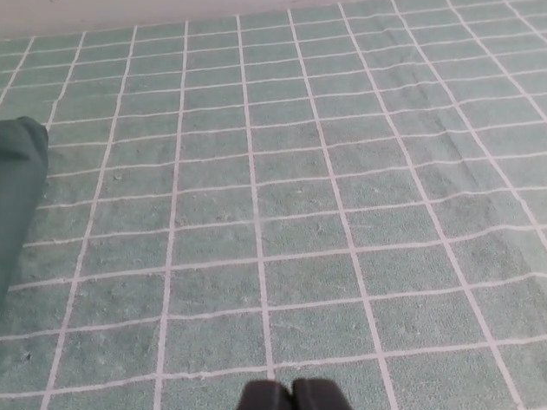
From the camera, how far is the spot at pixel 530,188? 44.8 centimeters
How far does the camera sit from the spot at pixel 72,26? 75.3 centimeters
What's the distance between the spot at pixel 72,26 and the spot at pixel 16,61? 8.4 centimeters
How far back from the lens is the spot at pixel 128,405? 32.3 centimeters
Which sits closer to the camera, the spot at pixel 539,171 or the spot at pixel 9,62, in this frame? The spot at pixel 539,171
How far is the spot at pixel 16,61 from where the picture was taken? 68.9 centimeters
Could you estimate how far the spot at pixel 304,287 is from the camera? 38.3 centimeters
